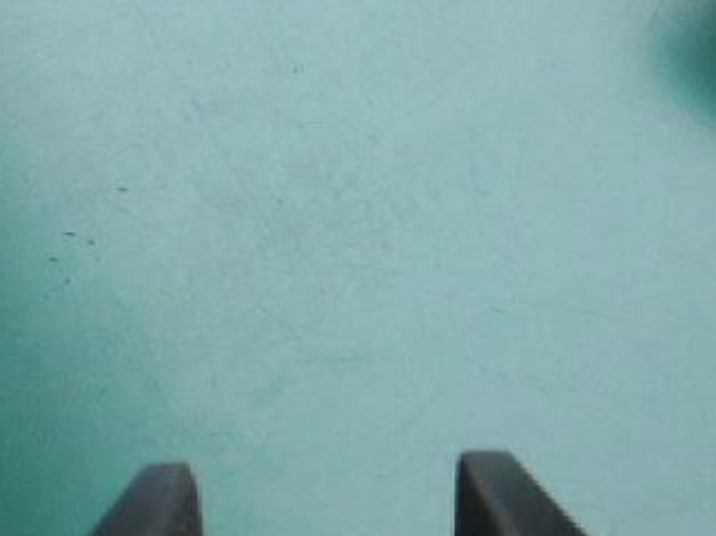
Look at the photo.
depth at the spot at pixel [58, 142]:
482 mm
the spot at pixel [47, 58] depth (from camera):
507 mm
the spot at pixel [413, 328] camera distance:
431 mm
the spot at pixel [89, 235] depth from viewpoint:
457 mm
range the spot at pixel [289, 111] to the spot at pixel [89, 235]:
104 mm
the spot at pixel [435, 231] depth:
454 mm
